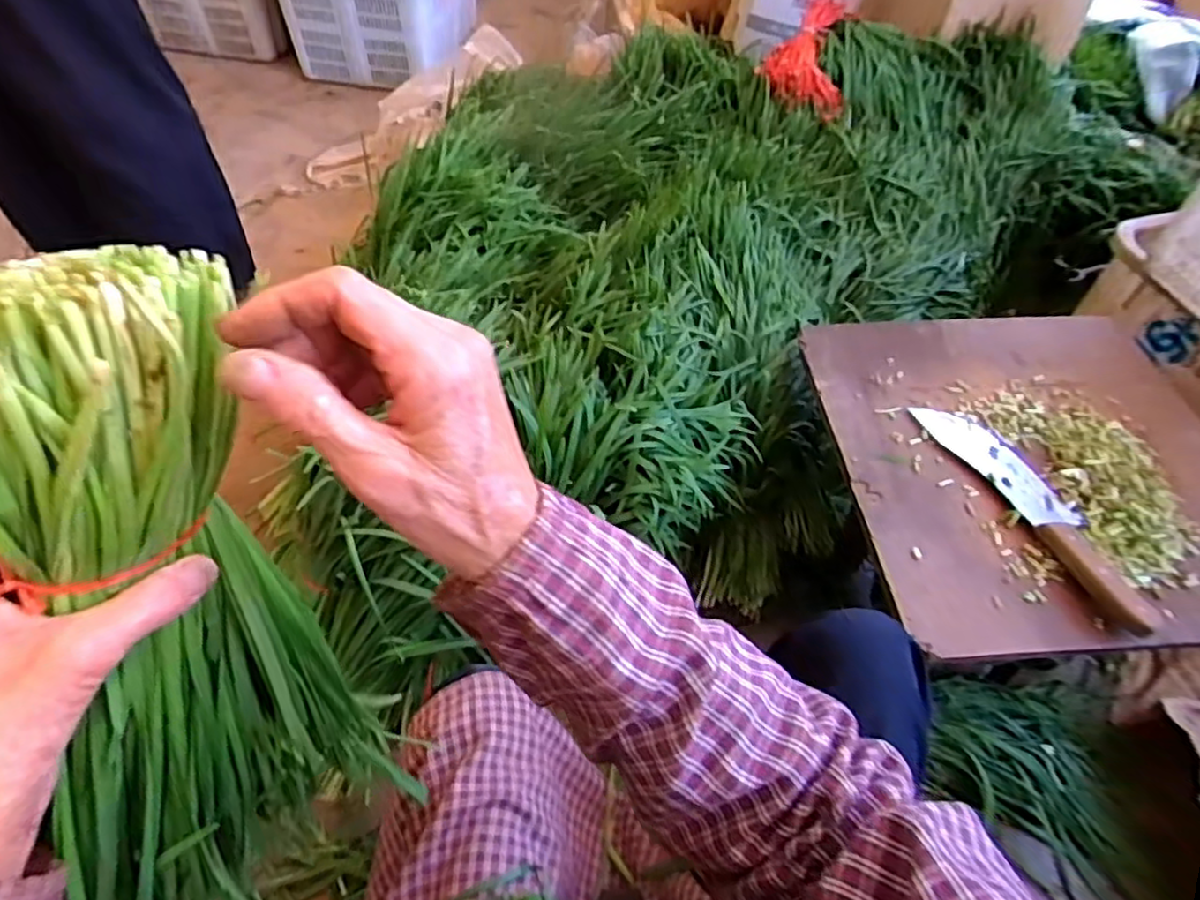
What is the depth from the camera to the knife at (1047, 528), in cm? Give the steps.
Edges: (940, 410), (1155, 631)
Actual size parallel to the image plane ~ 31.5 cm
Apparent size = sqrt((1155 - 940)**2 + (631 - 410)**2) = 308 px
Focal length ~ 680 px
Distance from the camera = focal length * actual size / apparent size = 680 * 31.5 / 308 = 69.5 cm
